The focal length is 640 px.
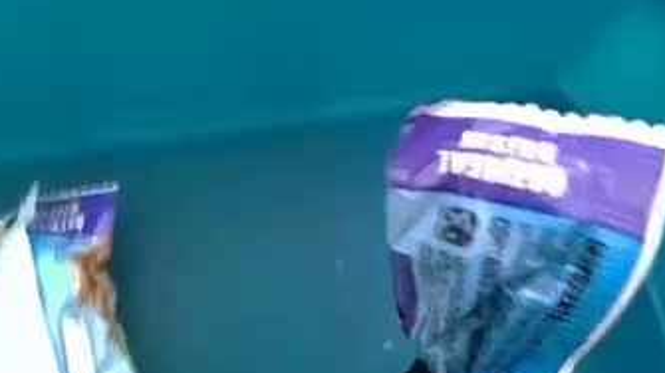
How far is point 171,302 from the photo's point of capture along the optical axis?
0.500 feet

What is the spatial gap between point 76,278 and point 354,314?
0.212ft

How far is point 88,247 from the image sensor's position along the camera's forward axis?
0.478ft

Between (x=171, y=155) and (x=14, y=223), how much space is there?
0.038m

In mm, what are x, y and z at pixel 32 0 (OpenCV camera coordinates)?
(-53, -32, 124)

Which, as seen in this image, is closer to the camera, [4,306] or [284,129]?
[4,306]

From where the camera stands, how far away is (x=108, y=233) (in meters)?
0.149

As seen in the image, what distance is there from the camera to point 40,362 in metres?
0.132

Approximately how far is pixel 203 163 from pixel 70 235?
0.116 ft

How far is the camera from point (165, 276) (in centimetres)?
15.4

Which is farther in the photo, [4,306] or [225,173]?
[225,173]

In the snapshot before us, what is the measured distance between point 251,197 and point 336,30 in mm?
46

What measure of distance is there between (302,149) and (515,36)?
68 millimetres

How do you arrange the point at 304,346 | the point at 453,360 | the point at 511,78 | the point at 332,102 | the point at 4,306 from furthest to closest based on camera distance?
the point at 511,78 → the point at 332,102 → the point at 304,346 → the point at 4,306 → the point at 453,360

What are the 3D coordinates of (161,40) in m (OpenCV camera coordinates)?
(-0.036, -0.031, 0.146)

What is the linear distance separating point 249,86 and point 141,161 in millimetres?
32

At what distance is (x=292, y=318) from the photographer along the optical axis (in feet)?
0.519

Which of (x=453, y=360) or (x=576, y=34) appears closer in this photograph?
(x=453, y=360)

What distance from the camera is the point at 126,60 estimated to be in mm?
148

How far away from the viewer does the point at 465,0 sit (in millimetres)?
161

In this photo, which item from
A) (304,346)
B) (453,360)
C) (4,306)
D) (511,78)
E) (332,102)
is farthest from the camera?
(511,78)

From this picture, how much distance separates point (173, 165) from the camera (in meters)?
0.163

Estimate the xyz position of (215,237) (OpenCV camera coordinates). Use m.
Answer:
(-0.028, 0.013, 0.160)
